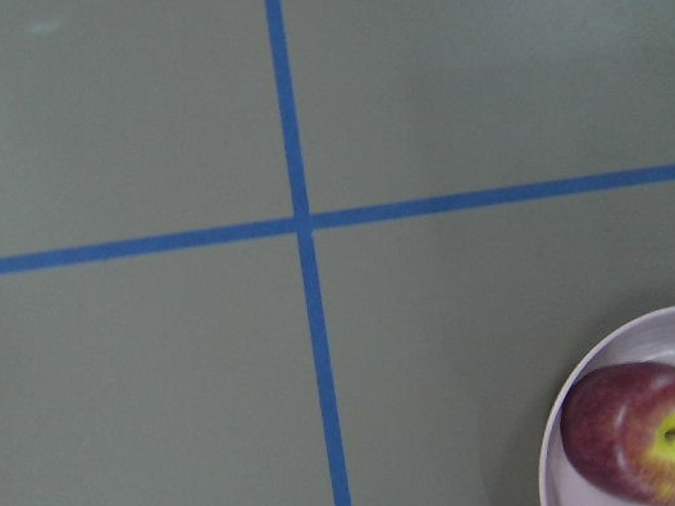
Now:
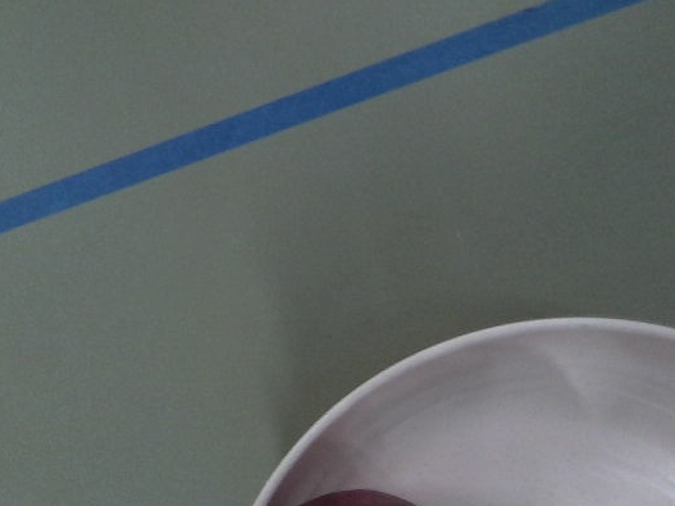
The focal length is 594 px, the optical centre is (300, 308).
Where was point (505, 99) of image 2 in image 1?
out of view
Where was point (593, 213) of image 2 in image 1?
out of view
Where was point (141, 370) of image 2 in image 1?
[499, 299]
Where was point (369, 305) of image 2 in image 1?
[618, 288]
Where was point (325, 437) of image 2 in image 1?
[612, 341]
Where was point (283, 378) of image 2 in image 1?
[571, 317]
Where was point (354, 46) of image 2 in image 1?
[629, 161]
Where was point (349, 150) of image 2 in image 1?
[619, 210]
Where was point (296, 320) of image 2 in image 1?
[581, 289]
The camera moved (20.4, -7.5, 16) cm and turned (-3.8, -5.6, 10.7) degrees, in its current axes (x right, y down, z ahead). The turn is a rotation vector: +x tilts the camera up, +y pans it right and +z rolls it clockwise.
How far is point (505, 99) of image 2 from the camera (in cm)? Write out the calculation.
Match in image 1: out of view, so can't triangulate
Depth by eye ~ 18.5 cm
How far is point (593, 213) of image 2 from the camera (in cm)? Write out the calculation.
Match in image 1: out of view, so can't triangulate
Depth by eye ~ 18.4 cm
